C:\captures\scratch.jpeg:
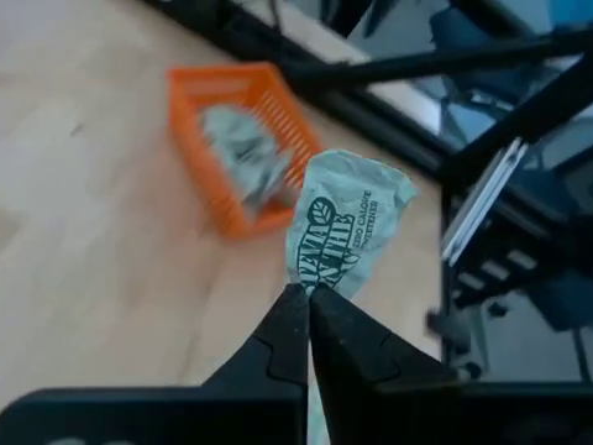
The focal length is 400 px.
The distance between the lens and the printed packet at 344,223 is 11.7 cm.
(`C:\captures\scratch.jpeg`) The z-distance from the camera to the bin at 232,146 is 34.3 cm.
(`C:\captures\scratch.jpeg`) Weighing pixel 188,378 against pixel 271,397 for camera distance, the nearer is pixel 271,397.
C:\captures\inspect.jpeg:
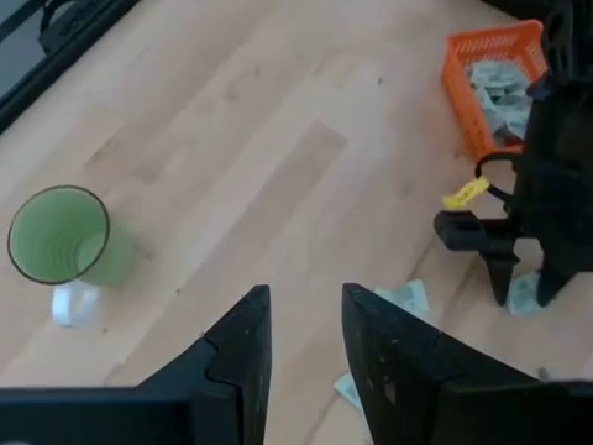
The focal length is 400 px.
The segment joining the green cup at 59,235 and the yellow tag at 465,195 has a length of 40.0 cm.
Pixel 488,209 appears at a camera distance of 46.2 cm.
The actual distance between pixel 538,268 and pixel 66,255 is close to 49.8 cm.
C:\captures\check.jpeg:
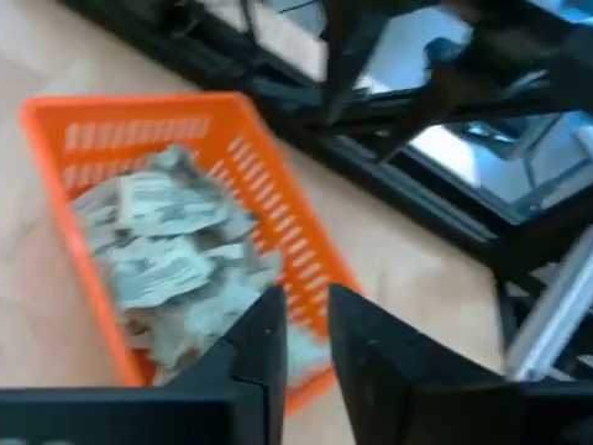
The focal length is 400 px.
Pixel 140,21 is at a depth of 27.4 cm.
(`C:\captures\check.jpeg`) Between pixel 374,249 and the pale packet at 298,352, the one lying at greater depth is pixel 374,249.
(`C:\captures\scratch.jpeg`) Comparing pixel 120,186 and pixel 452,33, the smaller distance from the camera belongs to pixel 120,186.
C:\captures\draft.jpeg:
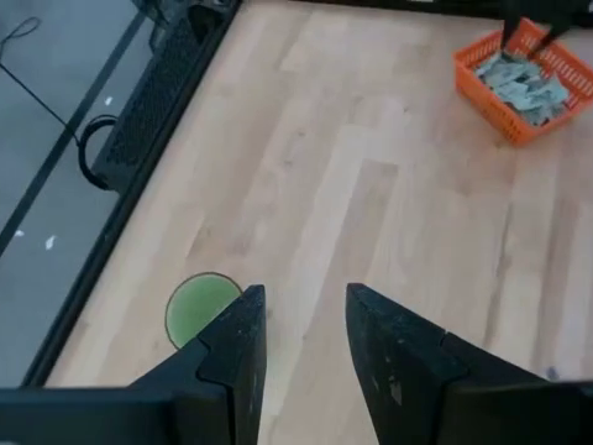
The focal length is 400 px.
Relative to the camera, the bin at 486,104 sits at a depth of 54.5 cm.
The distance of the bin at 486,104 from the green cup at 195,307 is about 45.2 cm.
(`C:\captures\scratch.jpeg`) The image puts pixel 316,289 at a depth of 10.3 cm.
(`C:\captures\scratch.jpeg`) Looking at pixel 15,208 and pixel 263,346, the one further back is pixel 15,208.
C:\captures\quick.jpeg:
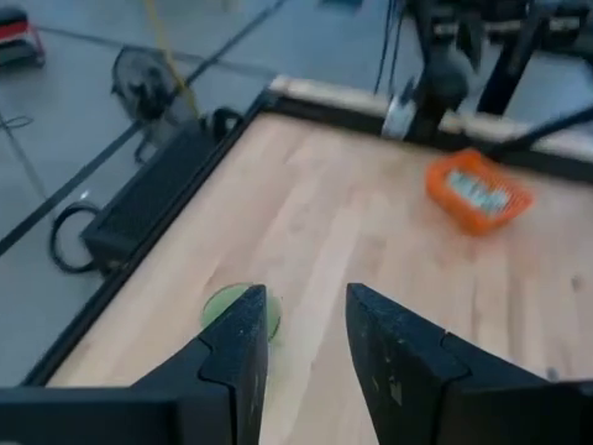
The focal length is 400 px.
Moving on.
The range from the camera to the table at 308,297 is 59.4 cm.
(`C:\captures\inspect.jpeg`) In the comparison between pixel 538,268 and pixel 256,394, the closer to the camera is pixel 256,394.
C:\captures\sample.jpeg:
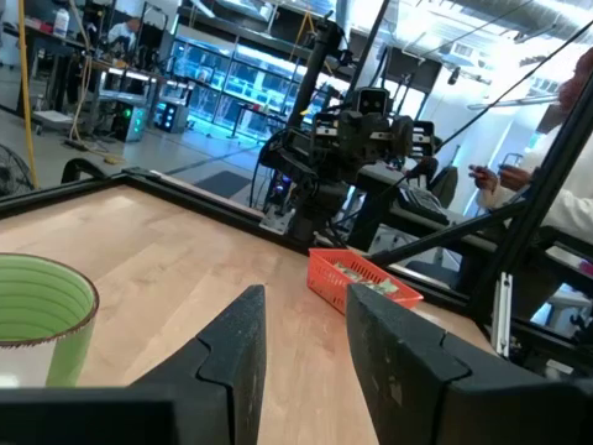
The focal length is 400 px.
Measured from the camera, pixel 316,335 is 50.1 cm away.
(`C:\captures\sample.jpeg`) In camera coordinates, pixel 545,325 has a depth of 84.8 cm.
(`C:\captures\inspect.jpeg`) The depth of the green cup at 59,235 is 36.6 cm.
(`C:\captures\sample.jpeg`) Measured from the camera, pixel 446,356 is 6.7 cm away.
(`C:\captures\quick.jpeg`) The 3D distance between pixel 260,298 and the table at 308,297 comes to 50.8 cm.
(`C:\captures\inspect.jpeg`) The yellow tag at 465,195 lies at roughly 41.2 cm from the camera.
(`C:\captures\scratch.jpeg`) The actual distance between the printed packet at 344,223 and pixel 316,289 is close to 2.4 cm.
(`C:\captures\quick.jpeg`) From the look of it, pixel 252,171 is 78.8 cm from the camera.
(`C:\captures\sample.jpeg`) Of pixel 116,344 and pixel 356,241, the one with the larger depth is pixel 356,241.
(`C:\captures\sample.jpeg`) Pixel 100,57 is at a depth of 391.9 cm.
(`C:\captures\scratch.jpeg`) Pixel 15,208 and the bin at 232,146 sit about 17.1 cm from each other.
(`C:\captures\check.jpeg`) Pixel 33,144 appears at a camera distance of 14.6 cm.
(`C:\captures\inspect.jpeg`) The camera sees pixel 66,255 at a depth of 38.1 cm.
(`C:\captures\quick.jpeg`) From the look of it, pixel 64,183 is 199.1 cm from the camera.
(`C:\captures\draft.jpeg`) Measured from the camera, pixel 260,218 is 55.3 cm away.
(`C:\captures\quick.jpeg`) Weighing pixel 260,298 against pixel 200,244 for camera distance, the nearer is pixel 260,298.
